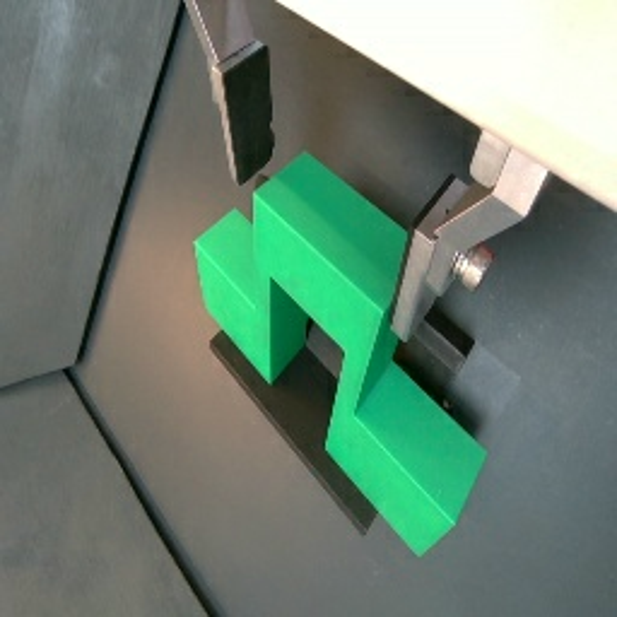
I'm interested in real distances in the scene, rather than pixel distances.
Euclidean distance the point at (218, 343) to the point at (485, 360): 14.9 centimetres
distance from camera to the point at (75, 261): 32.0 centimetres
Euclidean distance the point at (384, 85) to the point at (75, 261): 27.2 centimetres
the point at (396, 148) ↔ the point at (401, 145) distance: 0.3 centimetres
